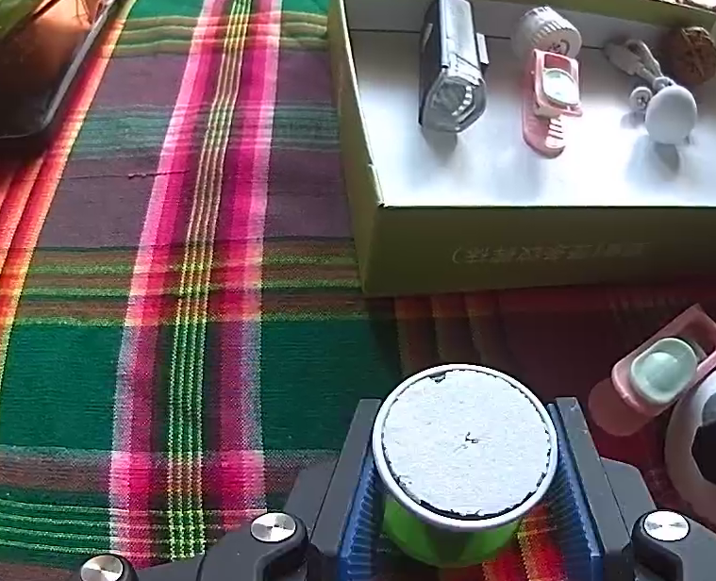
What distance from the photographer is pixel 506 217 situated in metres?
0.136

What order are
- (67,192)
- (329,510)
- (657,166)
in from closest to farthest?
(329,510), (67,192), (657,166)

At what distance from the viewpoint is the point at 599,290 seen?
0.556 ft

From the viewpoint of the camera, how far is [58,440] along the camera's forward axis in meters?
0.131

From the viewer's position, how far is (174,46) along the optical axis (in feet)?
0.745

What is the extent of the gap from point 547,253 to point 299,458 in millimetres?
84

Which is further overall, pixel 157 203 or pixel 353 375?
pixel 157 203

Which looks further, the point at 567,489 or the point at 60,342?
the point at 60,342

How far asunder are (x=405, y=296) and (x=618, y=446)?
0.236 ft

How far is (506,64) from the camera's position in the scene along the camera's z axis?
9.23 inches

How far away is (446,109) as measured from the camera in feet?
0.638

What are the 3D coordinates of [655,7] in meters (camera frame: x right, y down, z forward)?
(0.141, -0.141, 0.234)

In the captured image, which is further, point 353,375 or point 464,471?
point 353,375

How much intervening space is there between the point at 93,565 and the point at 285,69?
19.6 centimetres

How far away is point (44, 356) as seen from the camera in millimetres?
144

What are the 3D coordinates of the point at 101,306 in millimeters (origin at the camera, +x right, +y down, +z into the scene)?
(-74, 5, 154)

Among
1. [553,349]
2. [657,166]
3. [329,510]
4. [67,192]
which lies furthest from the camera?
[657,166]

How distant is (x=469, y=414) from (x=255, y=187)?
110mm

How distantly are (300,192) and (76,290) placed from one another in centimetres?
7.6

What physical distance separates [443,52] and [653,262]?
0.100 m

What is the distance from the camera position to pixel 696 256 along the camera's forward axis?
162mm

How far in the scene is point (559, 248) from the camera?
14.9 centimetres

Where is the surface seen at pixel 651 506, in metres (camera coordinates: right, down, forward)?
(0.045, 0.035, 0.079)
